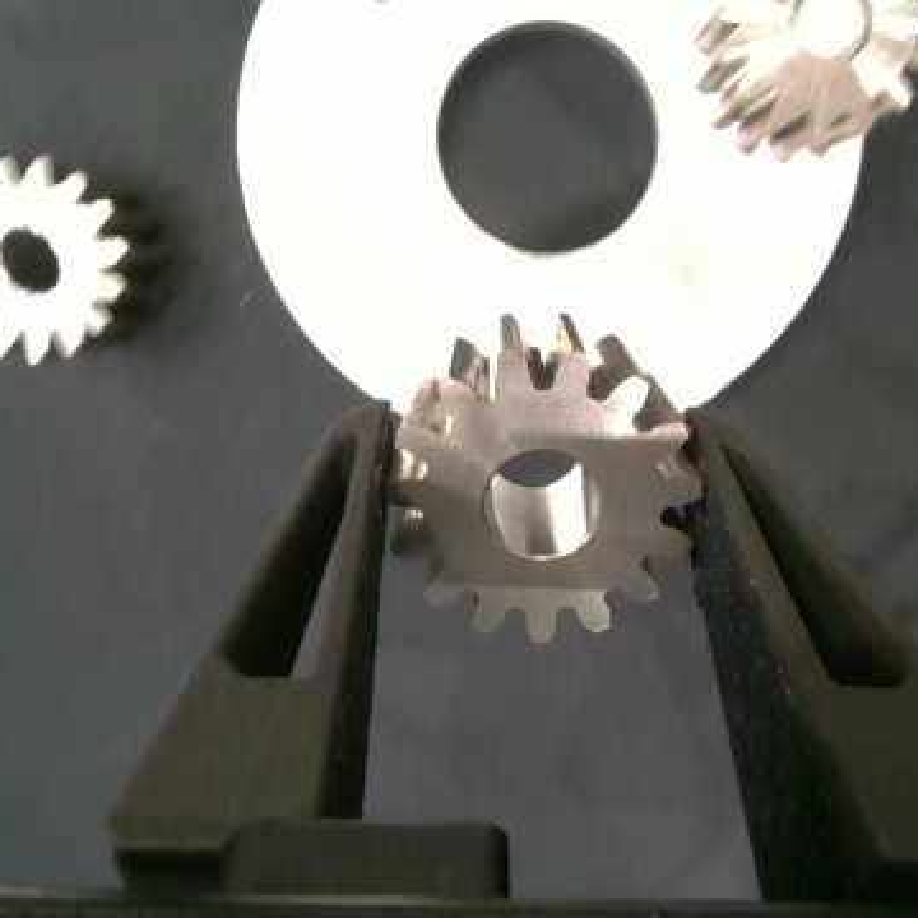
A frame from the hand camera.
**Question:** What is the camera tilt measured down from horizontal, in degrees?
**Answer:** 77°

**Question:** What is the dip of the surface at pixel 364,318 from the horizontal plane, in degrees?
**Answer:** 3°

